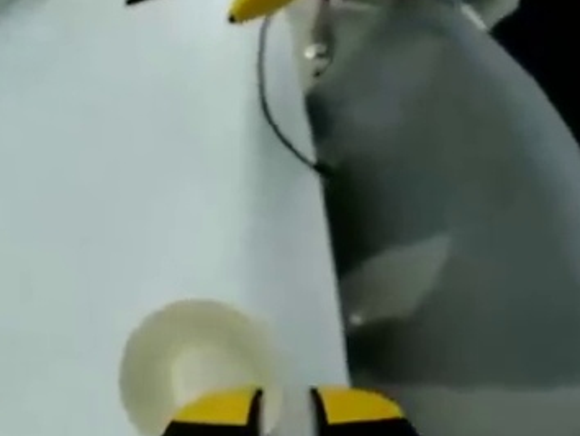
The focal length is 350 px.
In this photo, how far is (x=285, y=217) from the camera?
27.8cm

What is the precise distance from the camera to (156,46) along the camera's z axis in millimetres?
359

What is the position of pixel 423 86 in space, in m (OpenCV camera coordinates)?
(0.112, -0.112, 0.264)

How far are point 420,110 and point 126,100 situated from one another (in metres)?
0.278

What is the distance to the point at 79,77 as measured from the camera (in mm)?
323

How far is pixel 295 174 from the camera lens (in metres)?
0.299

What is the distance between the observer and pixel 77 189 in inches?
10.27

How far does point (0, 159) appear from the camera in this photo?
0.856ft

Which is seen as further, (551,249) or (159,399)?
(551,249)

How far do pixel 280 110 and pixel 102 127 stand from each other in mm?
176

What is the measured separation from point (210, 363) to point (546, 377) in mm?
190

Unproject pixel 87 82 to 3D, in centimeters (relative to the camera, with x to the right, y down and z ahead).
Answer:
(-22.2, -15.4, 32.0)

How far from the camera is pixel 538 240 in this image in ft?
0.593

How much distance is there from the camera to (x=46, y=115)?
0.960 ft

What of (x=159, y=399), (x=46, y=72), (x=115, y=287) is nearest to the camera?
(x=159, y=399)

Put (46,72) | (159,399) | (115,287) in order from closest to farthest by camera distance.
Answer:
(159,399) → (115,287) → (46,72)

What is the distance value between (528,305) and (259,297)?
185mm

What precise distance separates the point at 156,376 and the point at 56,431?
0.462 feet

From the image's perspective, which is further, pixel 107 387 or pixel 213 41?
pixel 213 41

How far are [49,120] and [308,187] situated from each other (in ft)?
0.903

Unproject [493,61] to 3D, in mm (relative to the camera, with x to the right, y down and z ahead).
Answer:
(155, -121, 214)

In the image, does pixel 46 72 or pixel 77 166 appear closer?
pixel 77 166

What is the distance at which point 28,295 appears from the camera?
21.2 cm
